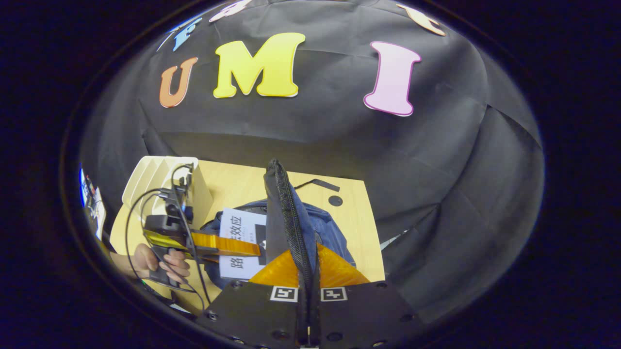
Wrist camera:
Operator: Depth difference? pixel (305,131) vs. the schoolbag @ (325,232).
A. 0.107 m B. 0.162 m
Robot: A
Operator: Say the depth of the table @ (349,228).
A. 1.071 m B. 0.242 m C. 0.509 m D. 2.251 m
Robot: C
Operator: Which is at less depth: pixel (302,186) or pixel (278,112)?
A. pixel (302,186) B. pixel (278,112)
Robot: B
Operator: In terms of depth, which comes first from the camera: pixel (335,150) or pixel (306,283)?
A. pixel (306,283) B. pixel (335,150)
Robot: A
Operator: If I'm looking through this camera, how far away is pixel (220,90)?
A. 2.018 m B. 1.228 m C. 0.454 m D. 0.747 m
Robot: C
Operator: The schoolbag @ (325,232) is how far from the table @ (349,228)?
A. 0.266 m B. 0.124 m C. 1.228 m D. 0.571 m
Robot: B
